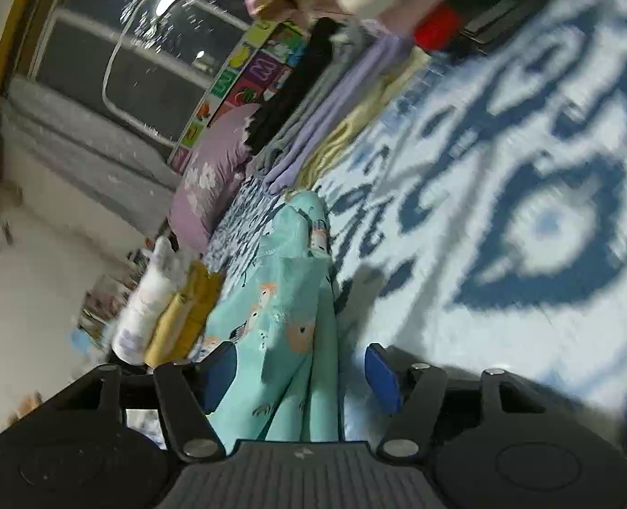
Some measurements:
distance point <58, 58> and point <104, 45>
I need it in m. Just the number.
0.38

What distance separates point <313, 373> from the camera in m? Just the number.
0.17

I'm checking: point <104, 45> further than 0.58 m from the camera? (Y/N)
Y

